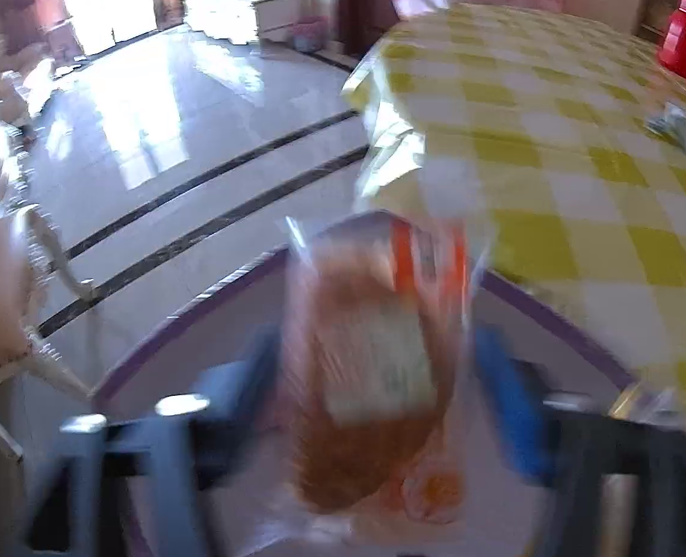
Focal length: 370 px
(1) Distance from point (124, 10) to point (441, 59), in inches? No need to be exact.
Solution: 197
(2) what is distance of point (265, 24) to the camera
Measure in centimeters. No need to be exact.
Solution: 242
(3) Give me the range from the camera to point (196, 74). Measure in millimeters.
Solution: 2447
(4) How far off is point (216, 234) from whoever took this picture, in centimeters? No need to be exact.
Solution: 133
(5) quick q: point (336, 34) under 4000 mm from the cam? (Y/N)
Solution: Y.
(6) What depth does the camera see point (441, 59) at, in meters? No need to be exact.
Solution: 0.41
